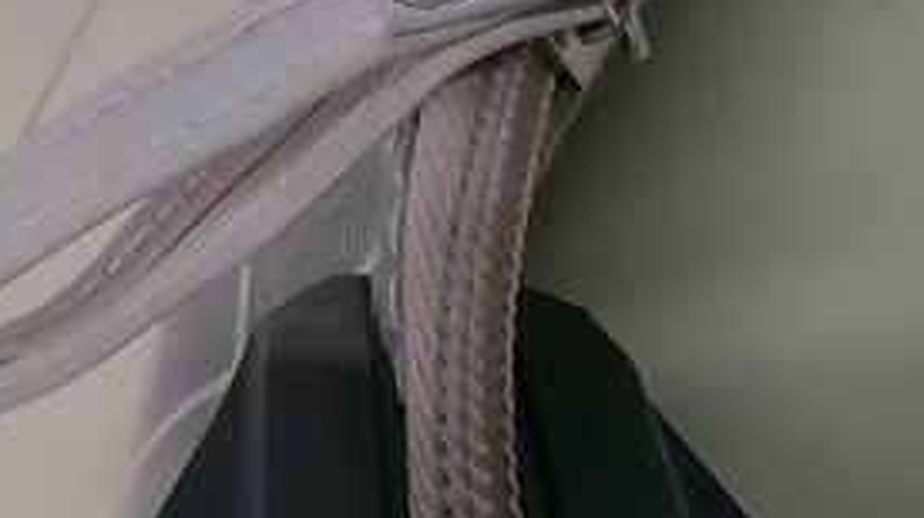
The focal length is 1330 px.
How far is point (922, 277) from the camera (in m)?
0.131
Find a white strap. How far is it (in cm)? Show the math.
Position in the image: (243, 122)
Edge pixels: (169, 53), (284, 226)
Size in pixels = sqrt((284 - 169)^2 + (226 - 53)^2) = 208 px
Real size ≈ 1.4 cm
Distance = focal length * real size / size in pixels = 1330 * 1.4 / 208 = 9.0 cm
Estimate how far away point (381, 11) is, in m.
0.079
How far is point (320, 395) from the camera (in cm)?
7.3
